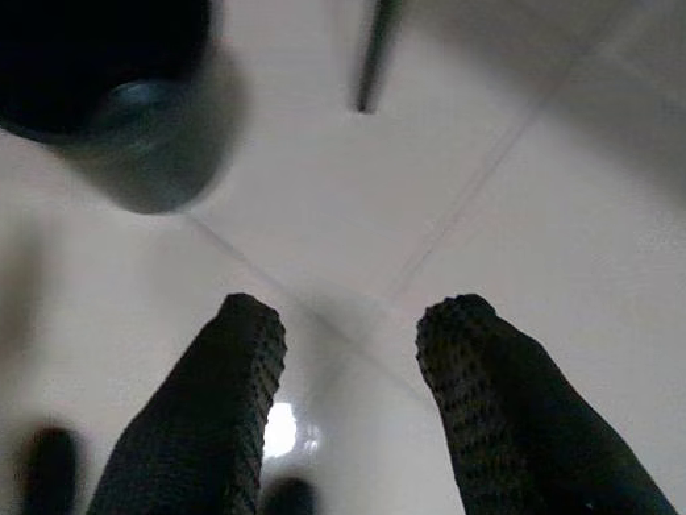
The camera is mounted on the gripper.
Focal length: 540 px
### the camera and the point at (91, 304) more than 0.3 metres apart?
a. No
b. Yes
b.

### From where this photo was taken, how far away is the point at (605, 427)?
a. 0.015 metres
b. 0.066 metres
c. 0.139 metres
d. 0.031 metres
b.

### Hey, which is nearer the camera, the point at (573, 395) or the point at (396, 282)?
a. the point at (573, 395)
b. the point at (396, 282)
a.

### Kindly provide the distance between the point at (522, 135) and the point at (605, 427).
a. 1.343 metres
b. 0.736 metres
b.

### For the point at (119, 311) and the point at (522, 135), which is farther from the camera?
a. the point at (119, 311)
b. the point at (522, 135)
b.

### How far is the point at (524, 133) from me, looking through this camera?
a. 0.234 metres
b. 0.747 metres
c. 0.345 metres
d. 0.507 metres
b.

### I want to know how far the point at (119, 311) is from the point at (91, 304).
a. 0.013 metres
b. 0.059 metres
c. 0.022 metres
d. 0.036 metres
d.

